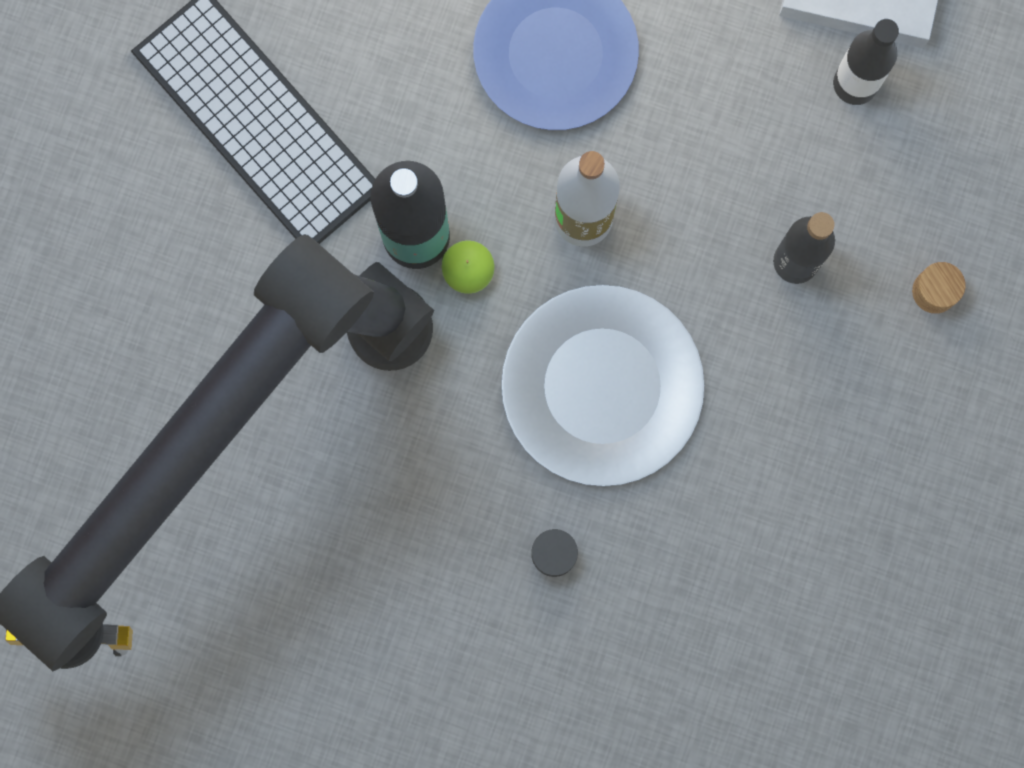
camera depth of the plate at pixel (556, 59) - 2.76 metres
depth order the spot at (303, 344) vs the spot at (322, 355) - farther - the spot at (322, 355)
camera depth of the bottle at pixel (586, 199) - 2.52 metres
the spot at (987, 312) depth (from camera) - 2.72 metres
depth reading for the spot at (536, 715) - 2.65 metres
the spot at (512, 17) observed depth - 2.76 metres
